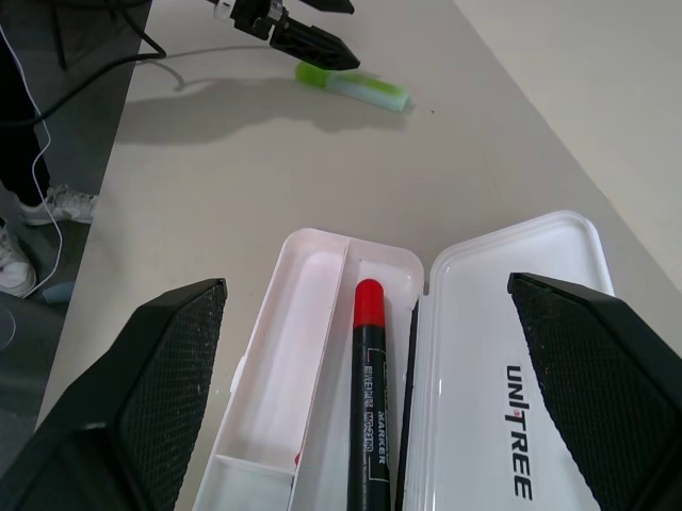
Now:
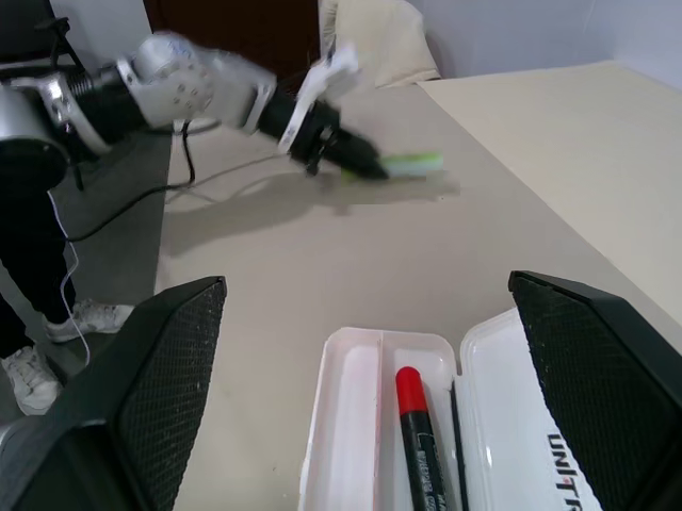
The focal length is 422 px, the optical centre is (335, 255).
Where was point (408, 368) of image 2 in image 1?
[371, 281]
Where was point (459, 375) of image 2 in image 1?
[425, 295]
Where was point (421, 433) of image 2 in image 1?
[372, 348]
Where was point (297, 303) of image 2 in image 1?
[263, 199]
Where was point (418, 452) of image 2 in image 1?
[365, 367]
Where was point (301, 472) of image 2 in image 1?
[238, 370]
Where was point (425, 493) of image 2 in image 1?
[365, 408]
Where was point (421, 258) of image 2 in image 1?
[407, 168]
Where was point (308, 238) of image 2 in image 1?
[287, 132]
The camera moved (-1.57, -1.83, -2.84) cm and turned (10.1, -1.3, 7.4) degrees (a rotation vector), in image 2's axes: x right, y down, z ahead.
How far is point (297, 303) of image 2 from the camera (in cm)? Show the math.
In image 1: (263, 199)
Lens distortion: small
With the camera's turn undone = (263, 199) rotated by (-10.1, 1.3, -7.4) degrees = (271, 283)
Parallax in x = 271 - 297 = -26 px
Pixels from centre = 271 - 335 = -64 px
Depth = (focal length * move right - pixels from centre * move ahead) / parallax = (422 * (-1.57) - (-64) * (-2.84)) / (-26) = (-662.54 - 181.76) / (-26) = -844.3 / (-26) = 32.5 cm
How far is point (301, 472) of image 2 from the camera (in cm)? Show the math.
In image 1: (238, 370)
Lens distortion: small
With the camera's turn undone = (238, 370) rotated by (-10.1, 1.3, -7.4) degrees = (263, 466)
Parallax in x = 263 - 301 = -38 px
Pixels from centre = 263 - 335 = -72 px
Depth = (focal length * move right - pixels from centre * move ahead) / parallax = (422 * (-1.57) - (-72) * (-2.84)) / (-38) = (-662.54 - 204.48) / (-38) = -867.02 / (-38) = 22.8 cm
